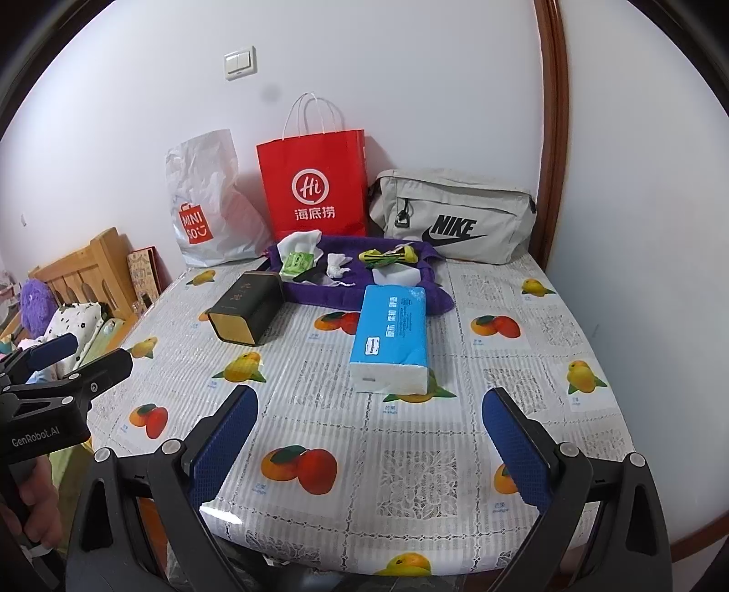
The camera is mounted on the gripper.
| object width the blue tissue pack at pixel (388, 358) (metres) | 0.08 |
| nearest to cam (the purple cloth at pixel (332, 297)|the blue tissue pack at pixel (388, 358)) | blue tissue pack |
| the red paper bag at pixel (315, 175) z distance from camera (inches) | 22 |
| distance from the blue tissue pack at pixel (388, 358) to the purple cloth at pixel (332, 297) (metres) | 0.19 |
